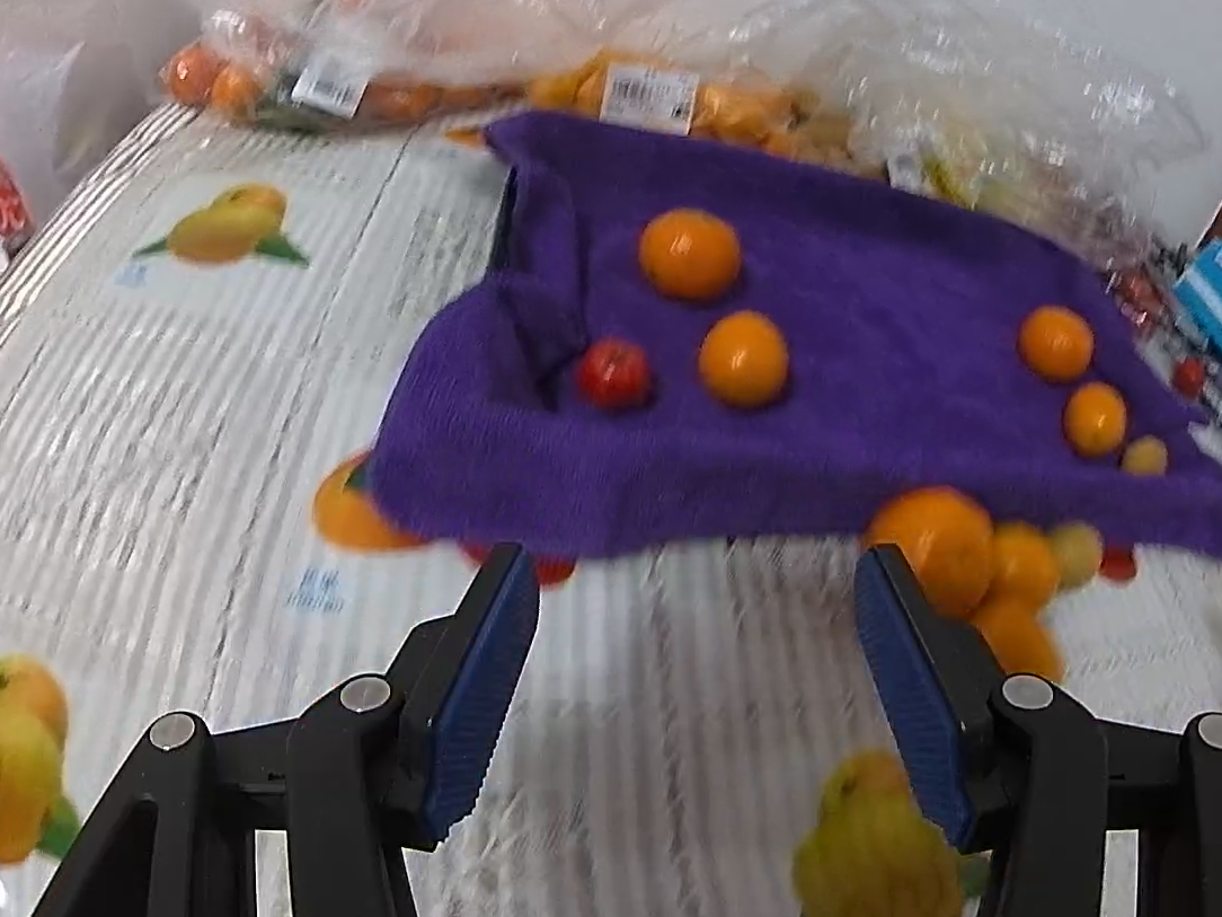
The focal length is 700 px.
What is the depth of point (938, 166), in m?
0.39
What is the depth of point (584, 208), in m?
0.32
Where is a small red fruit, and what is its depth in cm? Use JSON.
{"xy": [612, 375], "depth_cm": 22.6}
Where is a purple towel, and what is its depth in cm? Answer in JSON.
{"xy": [901, 303], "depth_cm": 34.5}
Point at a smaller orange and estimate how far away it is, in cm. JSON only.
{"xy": [1057, 338], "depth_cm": 32.1}
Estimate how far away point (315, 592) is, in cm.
16.4
